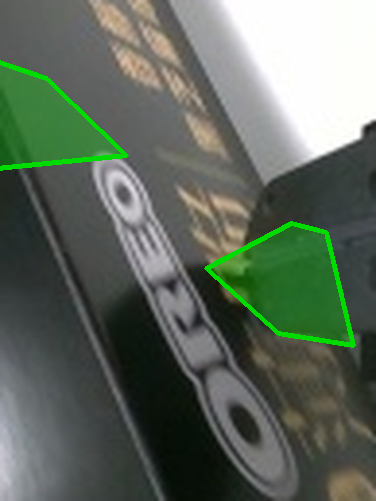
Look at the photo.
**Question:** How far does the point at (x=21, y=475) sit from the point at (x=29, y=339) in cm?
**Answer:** 1.4

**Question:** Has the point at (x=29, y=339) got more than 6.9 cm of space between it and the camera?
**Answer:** Yep

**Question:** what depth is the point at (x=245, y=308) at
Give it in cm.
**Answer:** 9.1

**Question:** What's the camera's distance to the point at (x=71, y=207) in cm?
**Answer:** 9.3

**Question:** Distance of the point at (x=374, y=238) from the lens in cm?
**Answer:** 8.0

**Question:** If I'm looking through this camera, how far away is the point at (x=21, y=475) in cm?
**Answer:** 8.9

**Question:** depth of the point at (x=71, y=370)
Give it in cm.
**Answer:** 8.6

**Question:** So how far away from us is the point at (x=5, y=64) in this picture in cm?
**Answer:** 10.0

